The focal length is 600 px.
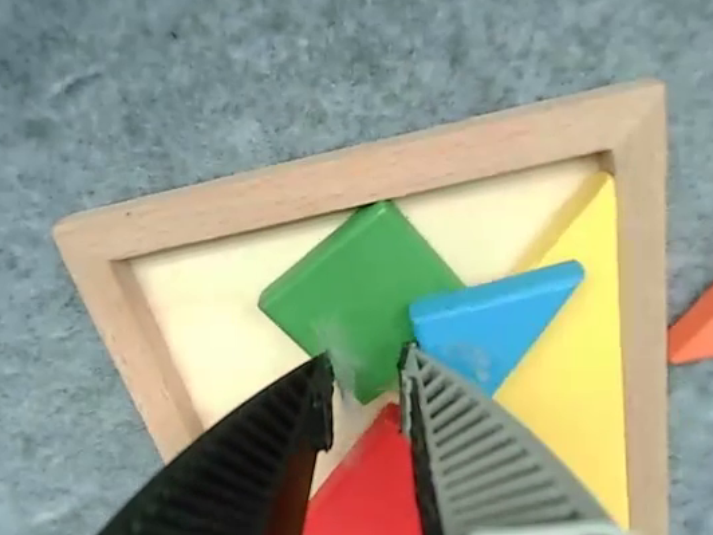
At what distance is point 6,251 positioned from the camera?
0.136 metres

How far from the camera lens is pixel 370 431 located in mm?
145

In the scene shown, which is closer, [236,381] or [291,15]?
[291,15]

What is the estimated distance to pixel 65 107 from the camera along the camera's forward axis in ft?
0.402

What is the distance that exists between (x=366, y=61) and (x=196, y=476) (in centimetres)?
8.0

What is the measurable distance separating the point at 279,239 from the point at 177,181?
0.024 metres

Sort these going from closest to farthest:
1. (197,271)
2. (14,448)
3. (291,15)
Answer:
(291,15)
(197,271)
(14,448)

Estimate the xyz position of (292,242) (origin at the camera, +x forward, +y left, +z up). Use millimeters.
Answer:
(130, 14, 5)

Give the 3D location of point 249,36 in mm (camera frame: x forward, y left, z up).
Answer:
(116, 20, 43)

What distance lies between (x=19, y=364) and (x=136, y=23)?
0.088 m

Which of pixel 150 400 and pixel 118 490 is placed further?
pixel 118 490

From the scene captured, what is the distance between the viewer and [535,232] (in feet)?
0.415

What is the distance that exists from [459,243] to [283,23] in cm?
5.6

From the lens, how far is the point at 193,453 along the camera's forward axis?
0.315 feet

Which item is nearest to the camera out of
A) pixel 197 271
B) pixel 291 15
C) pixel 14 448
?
pixel 291 15

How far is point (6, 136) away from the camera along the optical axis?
0.411ft

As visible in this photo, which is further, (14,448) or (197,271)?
(14,448)

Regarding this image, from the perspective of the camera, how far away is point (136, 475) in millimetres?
163

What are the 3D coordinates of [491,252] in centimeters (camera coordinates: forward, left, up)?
(13.0, -2.9, 0.3)

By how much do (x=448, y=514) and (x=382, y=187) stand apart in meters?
0.061

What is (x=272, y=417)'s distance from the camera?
0.108 m

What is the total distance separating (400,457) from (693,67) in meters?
0.103

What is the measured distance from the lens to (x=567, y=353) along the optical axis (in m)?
0.132
